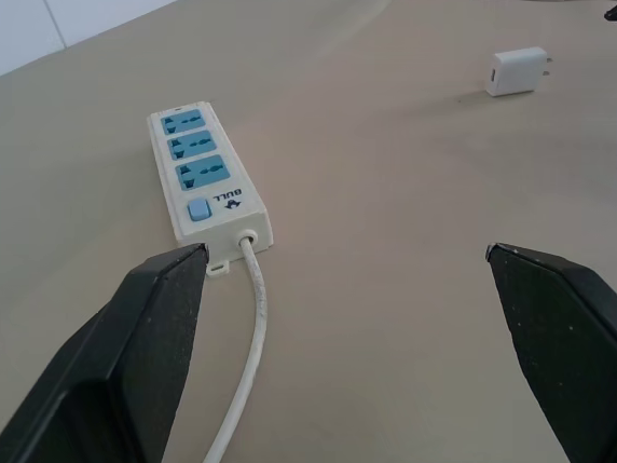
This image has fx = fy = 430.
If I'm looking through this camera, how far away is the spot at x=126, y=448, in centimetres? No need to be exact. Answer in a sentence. The camera is separated from the spot at x=126, y=448 by 7 centimetres.
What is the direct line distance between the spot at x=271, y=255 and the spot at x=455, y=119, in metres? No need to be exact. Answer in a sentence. Taking depth into account, the spot at x=271, y=255 and the spot at x=455, y=119 are 0.23 metres apart.
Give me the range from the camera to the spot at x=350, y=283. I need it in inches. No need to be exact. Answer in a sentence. The distance from the camera to the spot at x=350, y=283 is 10 inches.
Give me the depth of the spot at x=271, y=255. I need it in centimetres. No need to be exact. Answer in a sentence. The spot at x=271, y=255 sits 29 centimetres from the camera.
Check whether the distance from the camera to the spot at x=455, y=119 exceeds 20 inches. no
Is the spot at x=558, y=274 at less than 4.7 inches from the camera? yes
